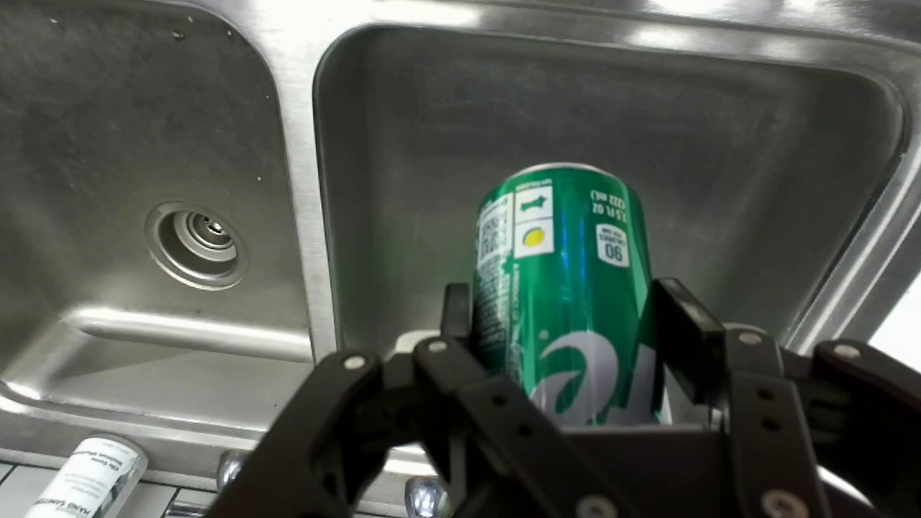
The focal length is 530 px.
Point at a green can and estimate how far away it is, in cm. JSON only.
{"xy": [561, 279], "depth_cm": 14.1}
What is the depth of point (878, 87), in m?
0.30
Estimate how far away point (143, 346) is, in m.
0.62
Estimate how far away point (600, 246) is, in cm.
14.6
